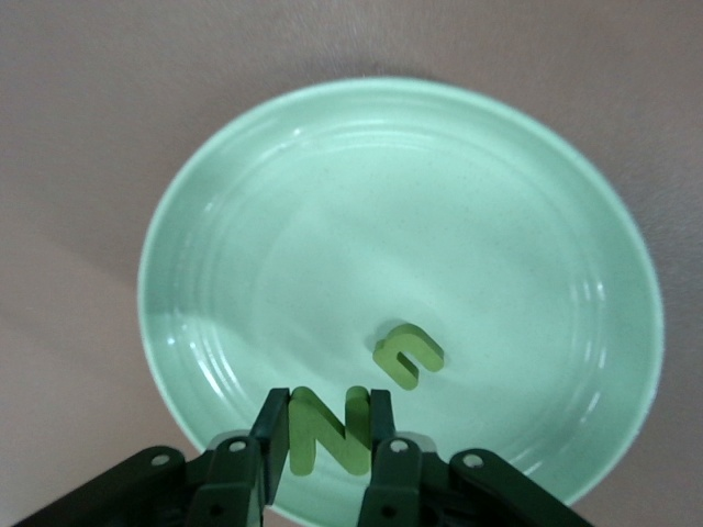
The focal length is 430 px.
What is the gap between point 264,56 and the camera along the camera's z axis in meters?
0.16

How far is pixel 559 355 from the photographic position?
16.9cm

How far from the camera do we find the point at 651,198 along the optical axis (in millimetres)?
153

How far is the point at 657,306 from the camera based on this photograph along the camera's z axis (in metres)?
0.14

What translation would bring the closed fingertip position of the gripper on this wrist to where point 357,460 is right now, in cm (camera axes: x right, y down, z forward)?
(1.1, 0.7, -1.2)

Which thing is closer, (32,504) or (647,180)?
(647,180)

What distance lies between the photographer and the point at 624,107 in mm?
144

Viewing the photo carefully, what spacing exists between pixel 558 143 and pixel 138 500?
0.15 meters

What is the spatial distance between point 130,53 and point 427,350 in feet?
0.55

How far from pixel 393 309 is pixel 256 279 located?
0.199ft

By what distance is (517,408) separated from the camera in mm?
182

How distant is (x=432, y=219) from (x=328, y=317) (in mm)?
62

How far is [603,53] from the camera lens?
140mm

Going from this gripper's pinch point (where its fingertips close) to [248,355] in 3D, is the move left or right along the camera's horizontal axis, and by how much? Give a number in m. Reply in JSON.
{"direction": "left", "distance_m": 0.040}

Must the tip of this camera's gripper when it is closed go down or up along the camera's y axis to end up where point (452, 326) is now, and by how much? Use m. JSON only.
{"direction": "up", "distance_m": 0.038}

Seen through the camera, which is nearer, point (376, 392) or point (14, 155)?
point (376, 392)

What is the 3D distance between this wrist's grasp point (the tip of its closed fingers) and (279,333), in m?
0.05

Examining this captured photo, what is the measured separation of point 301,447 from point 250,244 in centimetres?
8.3

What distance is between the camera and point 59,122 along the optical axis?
18.3 cm

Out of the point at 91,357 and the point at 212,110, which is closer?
the point at 212,110

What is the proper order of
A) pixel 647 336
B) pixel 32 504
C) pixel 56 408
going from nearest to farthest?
pixel 647 336 < pixel 56 408 < pixel 32 504

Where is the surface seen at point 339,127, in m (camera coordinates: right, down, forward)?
(-0.005, -0.049, 0.149)

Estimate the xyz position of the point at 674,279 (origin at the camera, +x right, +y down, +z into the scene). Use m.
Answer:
(0.122, 0.004, 0.161)

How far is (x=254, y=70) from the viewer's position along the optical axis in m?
0.16

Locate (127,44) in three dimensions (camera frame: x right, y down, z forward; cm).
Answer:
(-9.0, -8.8, 16.6)

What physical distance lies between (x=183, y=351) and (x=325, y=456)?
0.09m

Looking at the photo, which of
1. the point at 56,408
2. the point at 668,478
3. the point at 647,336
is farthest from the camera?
the point at 56,408
